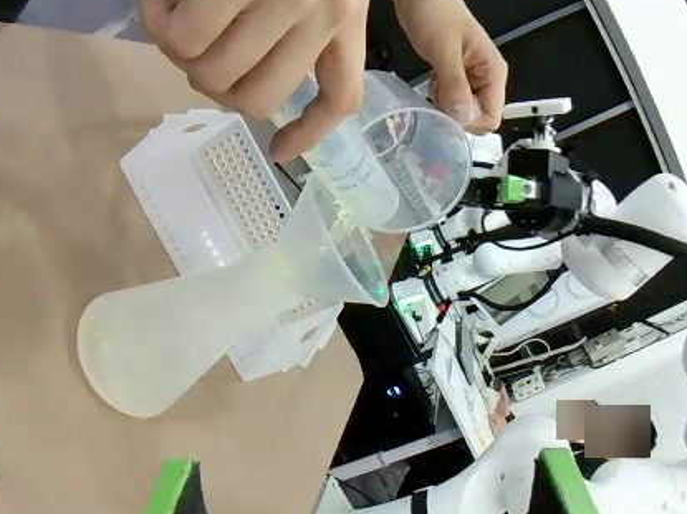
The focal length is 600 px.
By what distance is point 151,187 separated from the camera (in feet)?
1.905

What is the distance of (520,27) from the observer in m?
4.105

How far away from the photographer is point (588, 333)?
4685 mm

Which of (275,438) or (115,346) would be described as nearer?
(115,346)

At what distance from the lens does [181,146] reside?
0.557m

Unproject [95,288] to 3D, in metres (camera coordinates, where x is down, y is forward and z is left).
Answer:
(0.023, 0.468, 0.206)

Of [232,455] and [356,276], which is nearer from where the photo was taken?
[356,276]

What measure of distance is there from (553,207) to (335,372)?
40.9 centimetres

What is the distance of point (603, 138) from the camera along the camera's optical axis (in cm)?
421.7

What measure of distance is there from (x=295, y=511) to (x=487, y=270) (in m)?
1.388

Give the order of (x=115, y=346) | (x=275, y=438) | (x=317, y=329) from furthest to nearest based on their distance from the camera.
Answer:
(x=317, y=329)
(x=275, y=438)
(x=115, y=346)

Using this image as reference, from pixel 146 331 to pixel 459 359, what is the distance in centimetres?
192.9

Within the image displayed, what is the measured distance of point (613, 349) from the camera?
4.441 metres

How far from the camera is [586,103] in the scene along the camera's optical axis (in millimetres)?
4179

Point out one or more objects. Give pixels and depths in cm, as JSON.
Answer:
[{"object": "flask", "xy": [166, 351], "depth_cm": 40.6}]

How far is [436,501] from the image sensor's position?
77.9cm

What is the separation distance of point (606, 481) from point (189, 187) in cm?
60.1

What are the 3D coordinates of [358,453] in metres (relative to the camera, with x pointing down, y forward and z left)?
(0.864, 2.539, -0.062)
